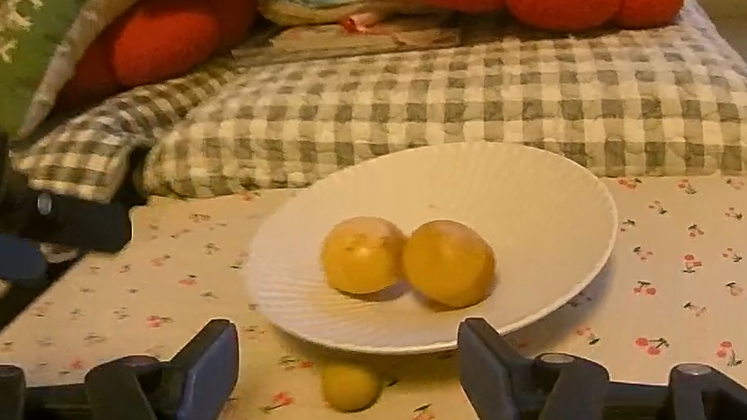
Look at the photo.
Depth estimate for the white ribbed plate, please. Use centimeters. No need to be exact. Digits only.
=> 37
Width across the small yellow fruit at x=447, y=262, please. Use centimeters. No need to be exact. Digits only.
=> 5
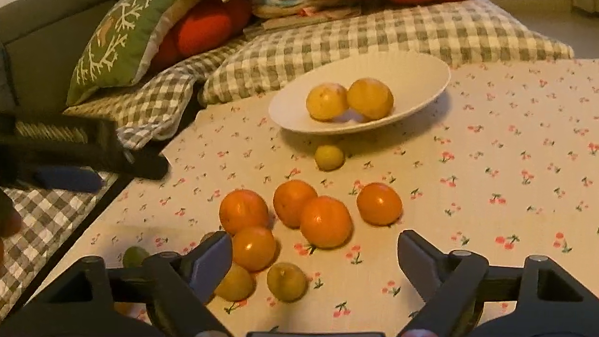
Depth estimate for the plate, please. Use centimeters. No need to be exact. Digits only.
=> 41
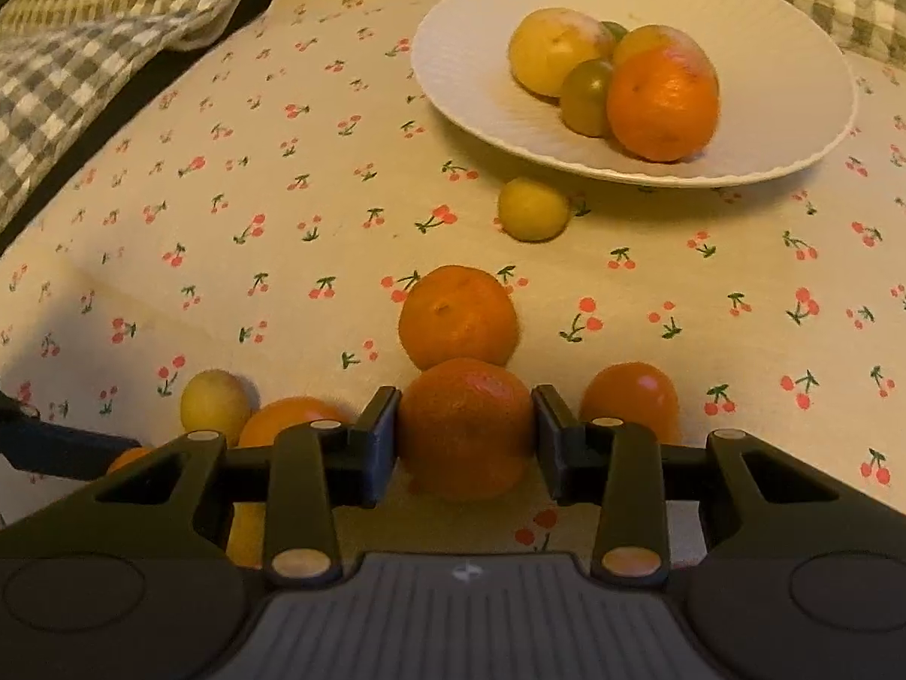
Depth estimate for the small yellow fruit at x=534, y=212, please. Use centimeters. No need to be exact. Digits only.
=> 21
